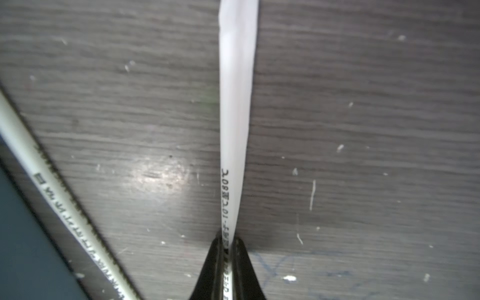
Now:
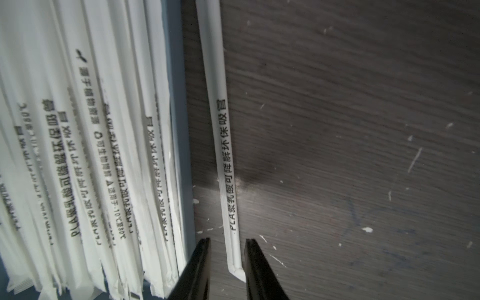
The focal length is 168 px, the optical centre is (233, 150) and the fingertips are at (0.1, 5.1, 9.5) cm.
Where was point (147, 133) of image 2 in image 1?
out of view
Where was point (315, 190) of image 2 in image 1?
[206, 245]
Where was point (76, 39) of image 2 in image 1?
out of view
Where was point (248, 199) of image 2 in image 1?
[135, 265]
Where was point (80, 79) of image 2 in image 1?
out of view
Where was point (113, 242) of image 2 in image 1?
out of view
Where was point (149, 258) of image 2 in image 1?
out of view
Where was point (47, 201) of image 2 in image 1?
out of view
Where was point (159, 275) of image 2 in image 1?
out of view
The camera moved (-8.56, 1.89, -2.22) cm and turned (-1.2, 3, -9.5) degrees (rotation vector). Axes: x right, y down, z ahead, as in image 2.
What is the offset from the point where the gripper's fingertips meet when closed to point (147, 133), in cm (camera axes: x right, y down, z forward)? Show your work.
In image 1: out of view, so can't triangulate
Depth by eye ≈ 9.8 cm
Right of the camera = (x − centre x) × depth / focal length = (147 − 233) × 9.8 / 168 = -5.0 cm
Down from the camera = (y − centre y) × depth / focal length = (133 − 150) × 9.8 / 168 = -1.0 cm
Offset = (right, down, depth) − fingertips = (-5.0, -1.0, 9.8) − (0.1, 5.1, 9.5) = (-5.1, -6.1, 0.3) cm
If I closed now, would that point be between the fingertips? no
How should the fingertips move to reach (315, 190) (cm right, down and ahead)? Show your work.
In image 1: (206, 245)
Lens distortion: small
Without the rotation = (206, 245) rotated by (1.2, -3, 9.5) degrees = (182, 235)
Parallax in x = 182 − 315 = -133 px
Pixels from centre = 182 − 233 = -51 px
Depth = (focal length × move right − pixels from centre × move ahead) / parallax = (168 × (-8.56) − (-51) × (-2.22)) / (-133) = (-1438.08 − 113.22) / (-133) = -1551.3 / (-133) = 11.7 cm
Right of the camera ≈ 5.7 cm
Down from the camera ≈ 2.6 cm
Offset = (right, down, depth) − fingertips = (5.7, 2.6, 11.7) − (0.1, 5.1, 9.5) = (5.6, -2.5, 2.2) cm
If I closed now, would that point be between the fingertips? no
